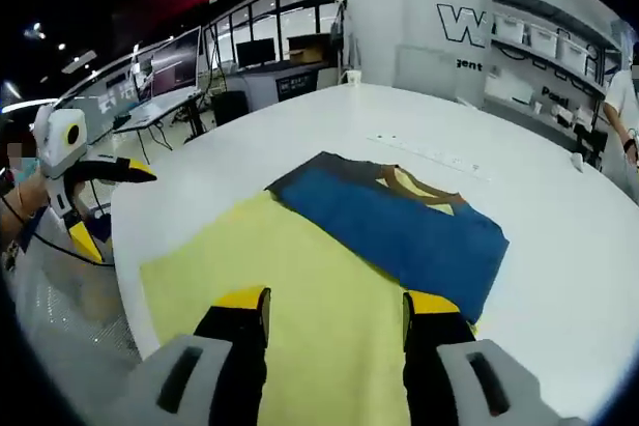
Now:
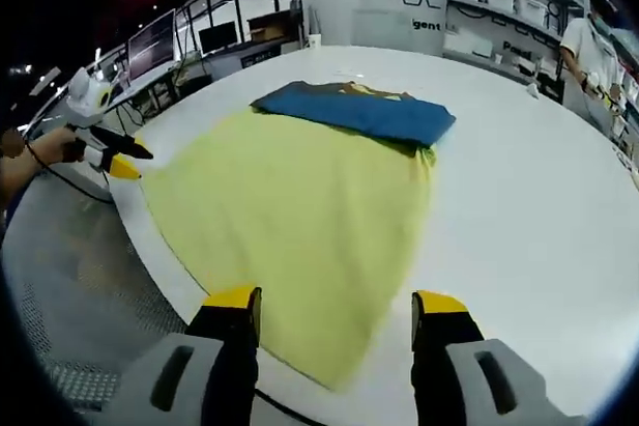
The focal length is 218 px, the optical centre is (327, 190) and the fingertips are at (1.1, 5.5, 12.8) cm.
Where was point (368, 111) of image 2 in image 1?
[410, 237]
